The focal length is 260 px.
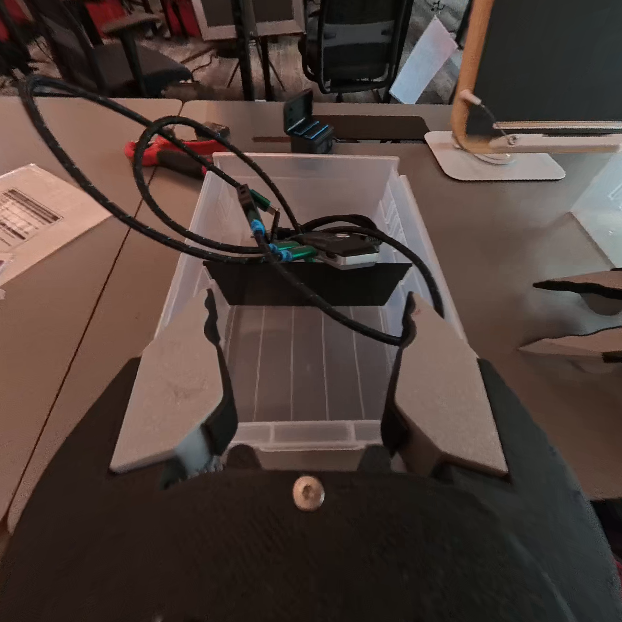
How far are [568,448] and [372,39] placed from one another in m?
2.04

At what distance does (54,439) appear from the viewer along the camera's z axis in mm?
232

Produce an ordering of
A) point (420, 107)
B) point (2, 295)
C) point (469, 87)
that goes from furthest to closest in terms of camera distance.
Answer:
point (420, 107) → point (469, 87) → point (2, 295)

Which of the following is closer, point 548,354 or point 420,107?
point 548,354

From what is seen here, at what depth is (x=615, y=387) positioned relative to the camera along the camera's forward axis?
10.82 inches

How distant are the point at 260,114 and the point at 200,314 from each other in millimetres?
624

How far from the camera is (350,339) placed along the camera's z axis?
0.29 metres

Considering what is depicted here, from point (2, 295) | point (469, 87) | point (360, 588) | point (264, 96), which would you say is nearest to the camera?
point (360, 588)

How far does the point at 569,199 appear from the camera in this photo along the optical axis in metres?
0.44

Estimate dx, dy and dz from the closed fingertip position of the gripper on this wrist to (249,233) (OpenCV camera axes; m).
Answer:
(-0.088, -0.097, 0.223)

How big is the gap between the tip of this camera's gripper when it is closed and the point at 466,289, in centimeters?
27.3

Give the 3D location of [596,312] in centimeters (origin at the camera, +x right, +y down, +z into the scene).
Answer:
(33.5, 0.2, 30.6)

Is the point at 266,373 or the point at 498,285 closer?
the point at 266,373

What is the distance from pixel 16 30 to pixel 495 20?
246.6 cm

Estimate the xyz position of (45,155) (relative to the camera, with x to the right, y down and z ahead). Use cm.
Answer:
(-46.2, -27.1, 45.4)

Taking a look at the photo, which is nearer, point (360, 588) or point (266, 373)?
point (360, 588)

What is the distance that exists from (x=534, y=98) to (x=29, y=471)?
679mm

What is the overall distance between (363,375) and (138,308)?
0.27 m

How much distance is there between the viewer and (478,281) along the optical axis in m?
0.34

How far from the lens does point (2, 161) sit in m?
0.44

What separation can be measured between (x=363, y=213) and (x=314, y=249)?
156 millimetres

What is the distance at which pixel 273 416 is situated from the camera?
9.78 inches

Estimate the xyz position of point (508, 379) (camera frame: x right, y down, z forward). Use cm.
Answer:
(20.9, 7.3, 27.6)

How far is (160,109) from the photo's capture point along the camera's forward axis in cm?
55.4

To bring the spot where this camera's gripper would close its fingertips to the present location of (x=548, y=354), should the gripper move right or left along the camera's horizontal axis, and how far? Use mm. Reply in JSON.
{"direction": "right", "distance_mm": 250}

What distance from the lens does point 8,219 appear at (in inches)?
14.51

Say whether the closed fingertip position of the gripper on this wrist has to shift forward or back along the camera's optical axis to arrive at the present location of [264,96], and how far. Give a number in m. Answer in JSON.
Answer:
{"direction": "forward", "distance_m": 2.149}
